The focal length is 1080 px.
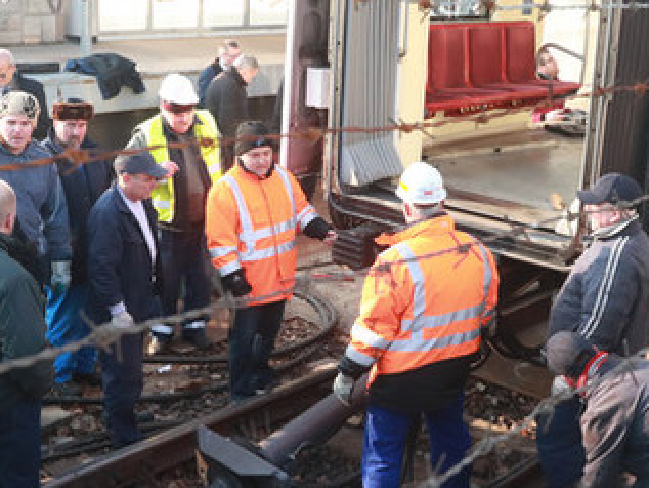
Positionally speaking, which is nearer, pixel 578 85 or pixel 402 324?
pixel 402 324

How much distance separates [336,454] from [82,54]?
756 centimetres

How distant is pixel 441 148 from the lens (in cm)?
891

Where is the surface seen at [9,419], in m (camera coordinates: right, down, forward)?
(-1.23, 0.68, 4.30)

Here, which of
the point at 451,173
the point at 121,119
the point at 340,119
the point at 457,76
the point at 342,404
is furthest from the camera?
the point at 121,119

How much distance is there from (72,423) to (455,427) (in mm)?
2179

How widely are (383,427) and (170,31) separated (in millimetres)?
10809

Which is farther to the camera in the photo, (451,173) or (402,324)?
(451,173)

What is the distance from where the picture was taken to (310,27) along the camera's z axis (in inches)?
265

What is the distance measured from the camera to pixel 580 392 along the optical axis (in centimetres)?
379

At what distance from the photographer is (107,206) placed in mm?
5557

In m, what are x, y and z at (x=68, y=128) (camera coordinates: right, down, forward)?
(-1.44, -0.65, 6.16)

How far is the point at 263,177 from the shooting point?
5907 millimetres

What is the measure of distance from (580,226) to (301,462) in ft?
6.15

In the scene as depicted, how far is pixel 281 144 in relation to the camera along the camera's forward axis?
7289 millimetres

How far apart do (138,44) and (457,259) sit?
1012cm

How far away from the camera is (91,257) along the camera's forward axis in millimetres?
5576

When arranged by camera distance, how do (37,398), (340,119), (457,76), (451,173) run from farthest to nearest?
(457,76), (451,173), (340,119), (37,398)

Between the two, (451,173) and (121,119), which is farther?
(121,119)

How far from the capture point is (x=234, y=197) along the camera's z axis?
5.81 m

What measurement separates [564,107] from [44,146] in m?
5.61

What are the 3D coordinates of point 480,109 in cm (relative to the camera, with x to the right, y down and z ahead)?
(134, -116, 930)

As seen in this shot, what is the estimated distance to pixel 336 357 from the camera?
689 cm
